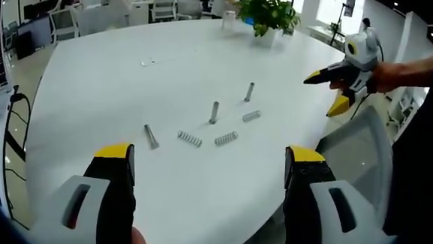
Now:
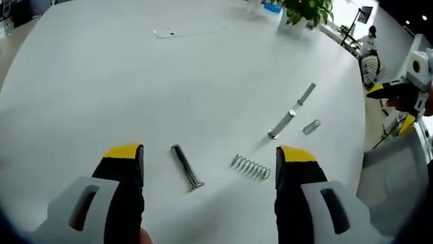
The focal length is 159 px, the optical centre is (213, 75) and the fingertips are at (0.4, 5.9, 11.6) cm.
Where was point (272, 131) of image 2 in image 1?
[211, 118]
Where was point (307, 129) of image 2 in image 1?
[246, 117]
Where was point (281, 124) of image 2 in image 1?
[214, 111]
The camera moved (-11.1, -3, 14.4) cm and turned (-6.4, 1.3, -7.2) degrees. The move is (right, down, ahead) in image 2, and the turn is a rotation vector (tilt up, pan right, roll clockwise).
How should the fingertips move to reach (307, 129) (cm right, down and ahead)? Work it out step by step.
In image 1: (246, 117)
Lens distortion: too large to triangulate
Estimated depth: about 24.7 cm
Right of the camera: about 17.6 cm
Down from the camera: about 10.1 cm
Offset = (right, down, depth) - fingertips = (17.6, 10.1, 24.7) - (0.4, 5.9, 11.6) = (17.2, 4.2, 13.1) cm
Would closing now pinch that exact spot? no
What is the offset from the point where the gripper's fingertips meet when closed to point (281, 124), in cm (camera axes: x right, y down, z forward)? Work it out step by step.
In image 1: (214, 111)
Lens distortion: too large to triangulate
Estimated depth: about 20.8 cm
Right of the camera: about 9.9 cm
Down from the camera: about 7.1 cm
Offset = (right, down, depth) - fingertips = (9.9, 7.1, 20.8) - (0.4, 5.9, 11.6) = (9.5, 1.2, 9.2) cm
Would closing now pinch that exact spot? no
